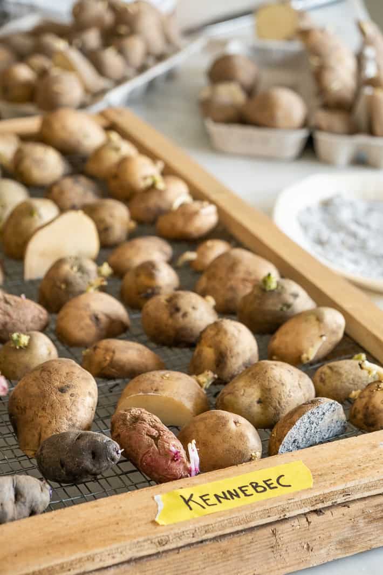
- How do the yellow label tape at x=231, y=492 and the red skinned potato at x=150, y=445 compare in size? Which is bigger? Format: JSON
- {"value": "yellow label tape"}
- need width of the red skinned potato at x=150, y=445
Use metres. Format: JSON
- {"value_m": 0.035}
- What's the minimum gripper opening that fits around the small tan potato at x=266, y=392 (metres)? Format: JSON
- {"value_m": 0.050}
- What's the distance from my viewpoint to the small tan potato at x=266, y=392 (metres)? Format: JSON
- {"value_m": 0.959}
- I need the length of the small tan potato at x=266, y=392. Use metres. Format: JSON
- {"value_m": 0.074}
